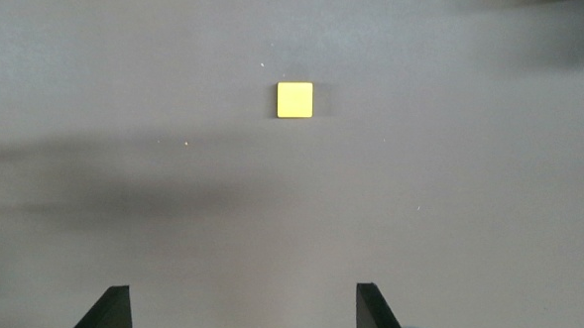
Lateral offset direction of the small bright yellow cube at <293, 95> relative to the TCP: left or right?
Right.
How far must I push the gripper forward so the fingertips line up with the small bright yellow cube at <293, 95>? Measure in cm.
39.8cm.
